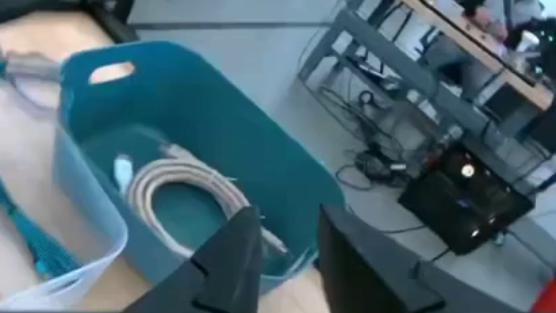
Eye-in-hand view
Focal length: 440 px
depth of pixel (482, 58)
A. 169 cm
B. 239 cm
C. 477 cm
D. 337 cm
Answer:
B
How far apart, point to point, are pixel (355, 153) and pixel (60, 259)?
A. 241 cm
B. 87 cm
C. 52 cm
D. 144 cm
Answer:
A
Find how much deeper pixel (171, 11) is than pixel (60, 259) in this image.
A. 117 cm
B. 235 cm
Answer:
B
